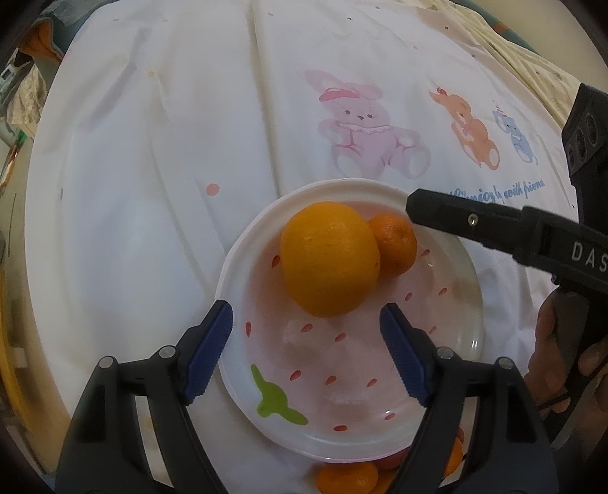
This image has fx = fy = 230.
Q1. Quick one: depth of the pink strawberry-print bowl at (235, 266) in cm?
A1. 13 cm

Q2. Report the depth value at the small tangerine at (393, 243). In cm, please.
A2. 14 cm

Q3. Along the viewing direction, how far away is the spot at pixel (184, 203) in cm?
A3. 15 cm

